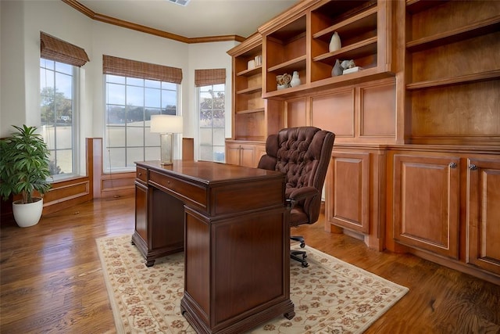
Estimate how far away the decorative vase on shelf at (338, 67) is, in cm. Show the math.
Edge pixels: (338, 59), (335, 76)
Real span ~ 19.5 cm
Apparent span = sqrt((338 - 335)**2 + (76 - 59)**2) = 17 px
Focal length ~ 280 px
Distance = focal length * real span / apparent span = 280 * 19.5 / 17 = 321.2 cm
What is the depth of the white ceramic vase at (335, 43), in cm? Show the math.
Edge pixels: (335, 31), (334, 51)
Real span ~ 22.0 cm
Apparent span = sqrt((335 - 334)**2 + (51 - 31)**2) = 20 px
Distance = focal length * real span / apparent span = 280 * 22.0 / 20 = 308.0 cm
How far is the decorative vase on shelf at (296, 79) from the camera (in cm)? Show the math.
Edge pixels: (295, 71), (295, 86)
Real span ~ 21.1 cm
Apparent span = 86 - 71 = 15 px
Distance = focal length * real span / apparent span = 280 * 21.1 / 15 = 393.9 cm
